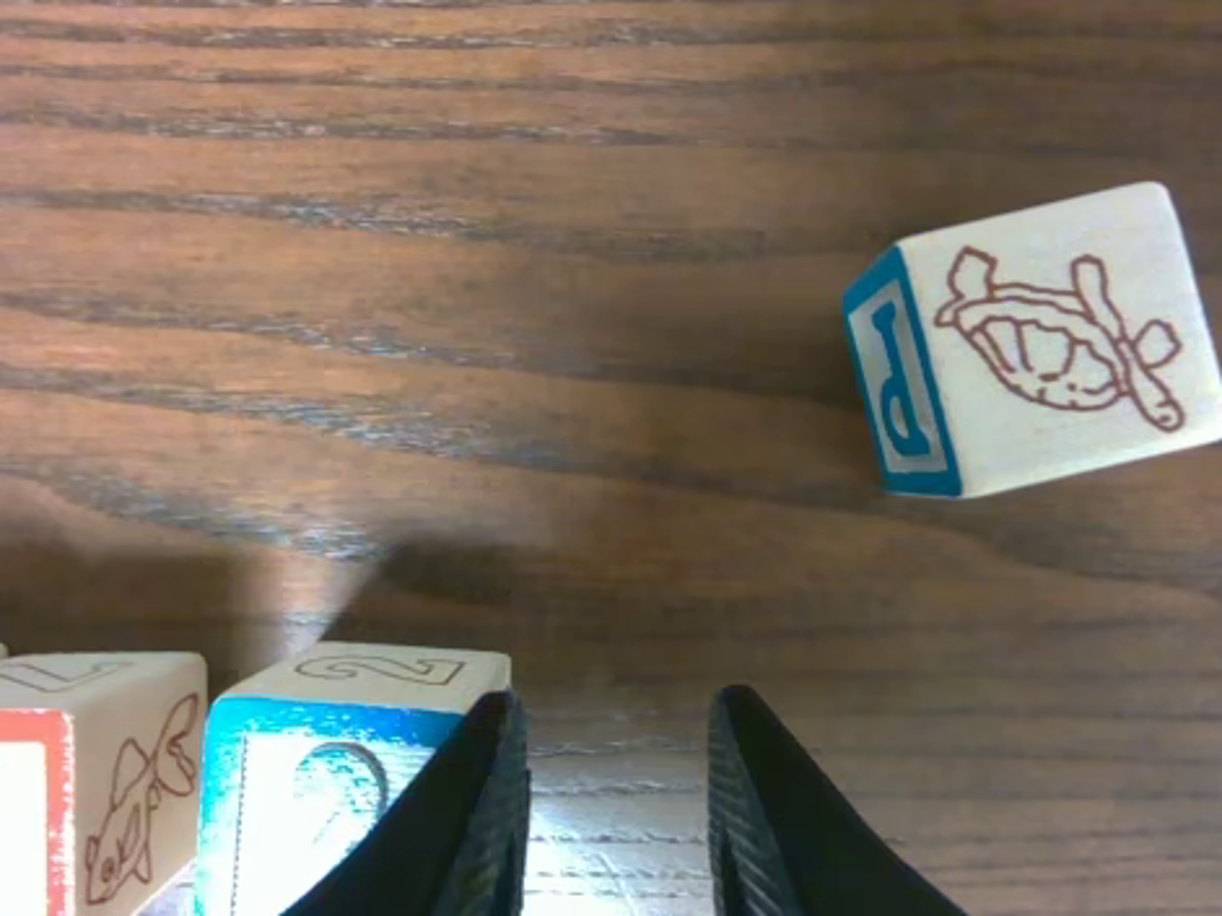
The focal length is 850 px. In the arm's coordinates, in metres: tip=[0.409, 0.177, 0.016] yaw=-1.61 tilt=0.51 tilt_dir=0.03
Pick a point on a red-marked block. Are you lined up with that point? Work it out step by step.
Red-marked block: pixel (6, 774)
Where the gripper would land: (613, 703)
Offset right in the picture ≈ -0.065 m
Offset up in the picture ≈ -0.003 m
Picture right, in the arm's axes = (cos(yaw), sin(yaw)) = (cos(-1.61), sin(-1.61)) = (-0.039, -0.999)
Picture up, in the arm's axes = (-sin(yaw), cos(yaw)) = (0.999, -0.039)
Move = offset right · picture right + offset up · picture up = -0.065 · (-0.039, -0.999) + (-0.003) · (0.999, -0.039) = (0.000, 0.065) m
Target = tip + move = (0.409, 0.177) + (0.000, 0.065) = (0.409, 0.242) m
Length of the move = √(0.000² + 0.065²) = 0.065 m
Lined up (within 0.02 m)? 0.065 ≥ 0.02, so no
